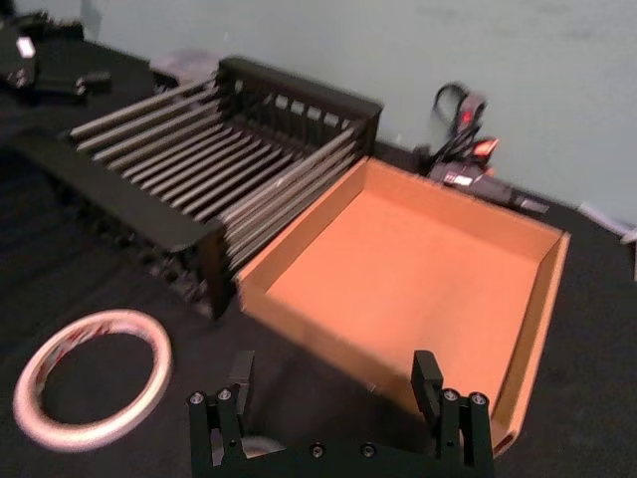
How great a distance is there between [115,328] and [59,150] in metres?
0.147

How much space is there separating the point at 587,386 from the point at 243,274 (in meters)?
0.260

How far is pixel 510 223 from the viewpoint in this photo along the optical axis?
1.182 feet

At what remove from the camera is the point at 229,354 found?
0.282 meters

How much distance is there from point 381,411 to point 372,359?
0.039 meters

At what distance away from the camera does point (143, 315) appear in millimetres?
303

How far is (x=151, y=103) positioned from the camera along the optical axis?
40.3cm

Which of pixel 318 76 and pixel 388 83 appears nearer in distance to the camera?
pixel 388 83

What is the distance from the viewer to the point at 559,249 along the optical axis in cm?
32.4

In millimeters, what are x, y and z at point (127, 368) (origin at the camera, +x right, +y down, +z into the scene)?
(-133, 86, 269)

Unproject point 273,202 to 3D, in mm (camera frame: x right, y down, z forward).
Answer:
(-38, -33, 309)

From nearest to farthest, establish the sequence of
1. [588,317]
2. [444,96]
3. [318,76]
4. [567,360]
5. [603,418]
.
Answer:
[603,418], [567,360], [588,317], [444,96], [318,76]

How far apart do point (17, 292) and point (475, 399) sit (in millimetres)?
344

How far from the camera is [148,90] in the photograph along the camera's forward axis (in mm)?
605

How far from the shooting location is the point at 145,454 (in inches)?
9.07

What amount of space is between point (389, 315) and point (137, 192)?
209mm

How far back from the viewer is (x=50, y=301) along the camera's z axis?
0.307 m

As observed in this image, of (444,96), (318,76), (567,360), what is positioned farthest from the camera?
(318,76)

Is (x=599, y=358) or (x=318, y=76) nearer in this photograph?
(x=599, y=358)

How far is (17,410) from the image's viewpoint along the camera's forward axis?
23.4cm

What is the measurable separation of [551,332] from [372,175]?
0.721 feet

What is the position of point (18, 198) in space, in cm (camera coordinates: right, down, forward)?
(-31.0, -4.7, 39.8)

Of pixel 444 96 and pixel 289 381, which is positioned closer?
pixel 289 381
